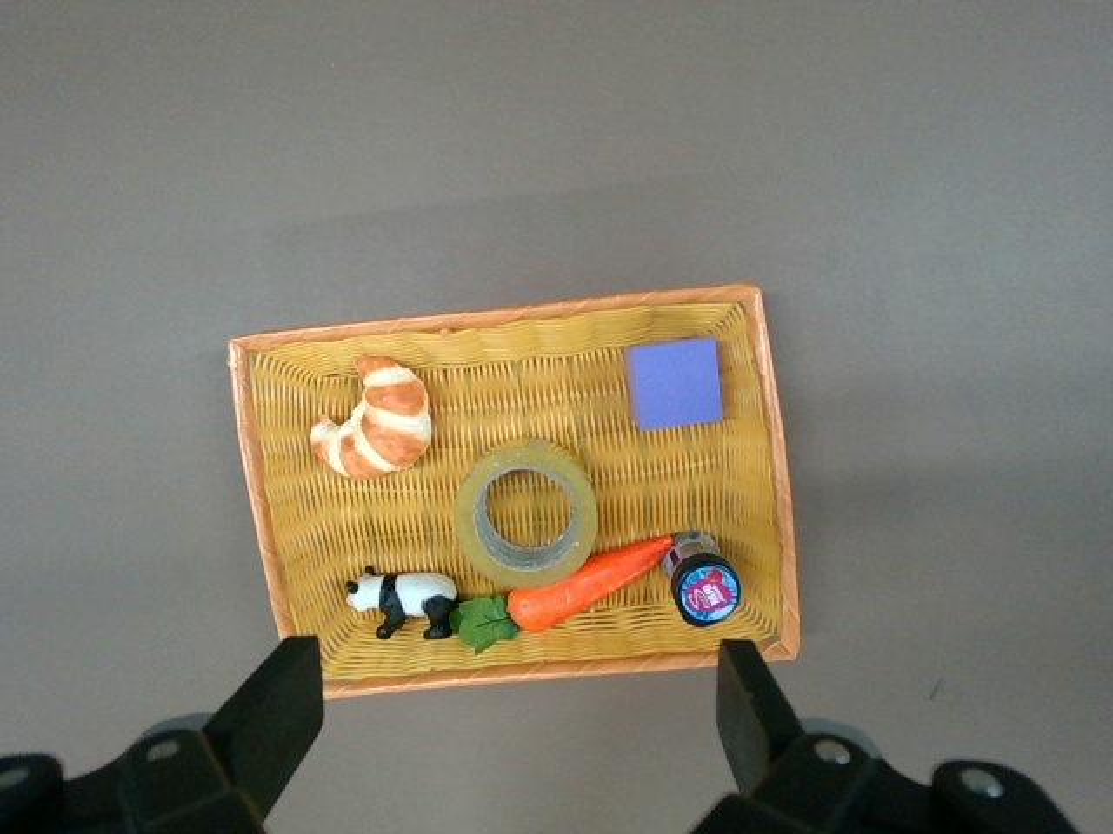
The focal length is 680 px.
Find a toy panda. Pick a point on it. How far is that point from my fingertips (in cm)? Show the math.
Where the fingertips would meet: pixel (519, 679), depth: about 16.4 cm
Toy panda: pixel (400, 595), depth: about 53.9 cm
Forward = object depth - fingertip depth = 53.9 - 16.4 = 37.5 cm
Right of the fingertips: about -11.9 cm
Down from the fingertips: about 7.5 cm
Total distance = sqrt(forward^2 + right^2 + down^2) = sqrt(37.5^2 + (-11.9)^2 + 7.5^2) = 40.1 cm
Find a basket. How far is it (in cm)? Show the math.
Pixel: (524, 372)
Opposite edges: (254, 522), (787, 468)
Apparent size = sqrt((787 - 254)^2 + (522 - 468)^2) = 536 px
True size: about 39.8 cm
Depth = focal length * true size / apparent size = 680 * 39.8 / 536 = 50.5 cm
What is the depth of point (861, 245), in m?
0.542
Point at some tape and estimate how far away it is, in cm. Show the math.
Pixel: (515, 565)
Opposite edges: (526, 440), (526, 586)
Apparent size = 586 - 440 = 146 px
True size: about 11.3 cm
Depth = focal length * true size / apparent size = 680 * 11.3 / 146 = 52.6 cm
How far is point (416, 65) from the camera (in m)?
0.535
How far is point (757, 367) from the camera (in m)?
0.491
